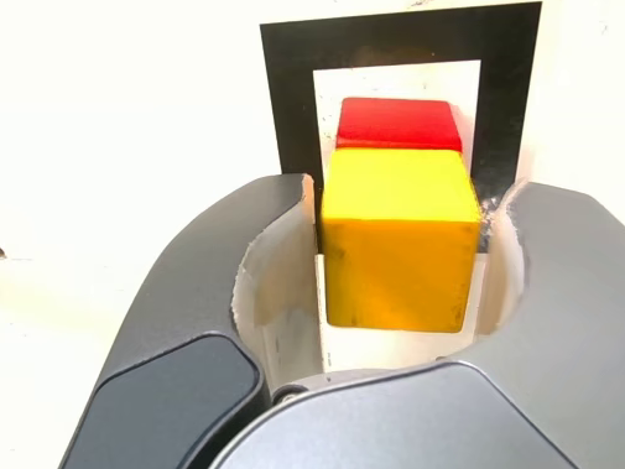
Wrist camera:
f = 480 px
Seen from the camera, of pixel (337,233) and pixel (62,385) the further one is pixel (62,385).
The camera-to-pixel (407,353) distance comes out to 10.5 inches.
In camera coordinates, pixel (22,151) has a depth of 8.6 inches.
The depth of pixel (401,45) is 6.8 inches.
